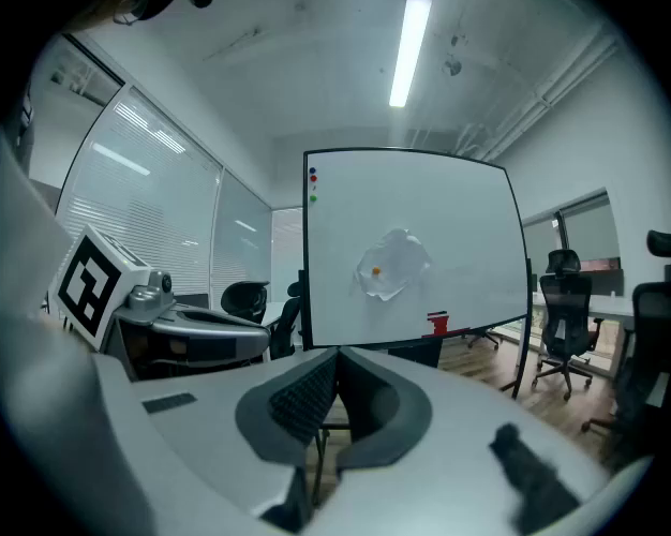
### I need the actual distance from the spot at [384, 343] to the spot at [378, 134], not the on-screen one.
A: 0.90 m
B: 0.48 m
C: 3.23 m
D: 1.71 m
C

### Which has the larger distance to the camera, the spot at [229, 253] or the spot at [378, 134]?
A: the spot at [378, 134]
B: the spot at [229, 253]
A

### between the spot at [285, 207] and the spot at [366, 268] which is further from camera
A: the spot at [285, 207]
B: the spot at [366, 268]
A

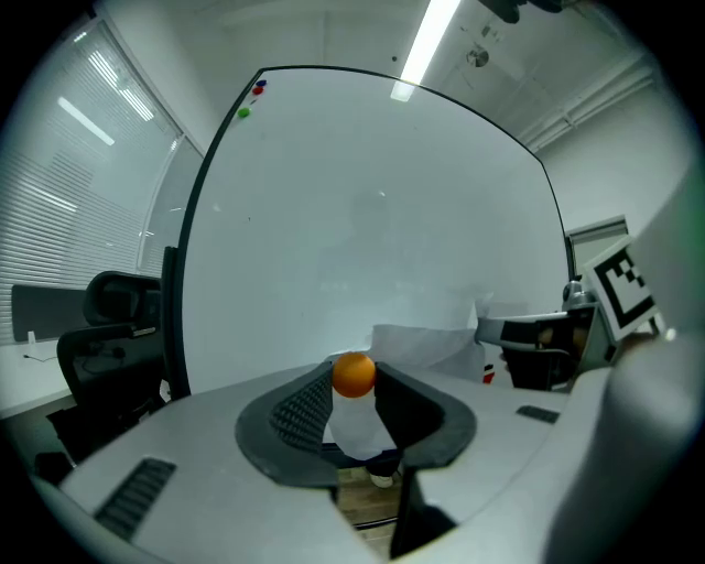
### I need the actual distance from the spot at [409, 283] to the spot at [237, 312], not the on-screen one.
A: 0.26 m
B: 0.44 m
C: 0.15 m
A

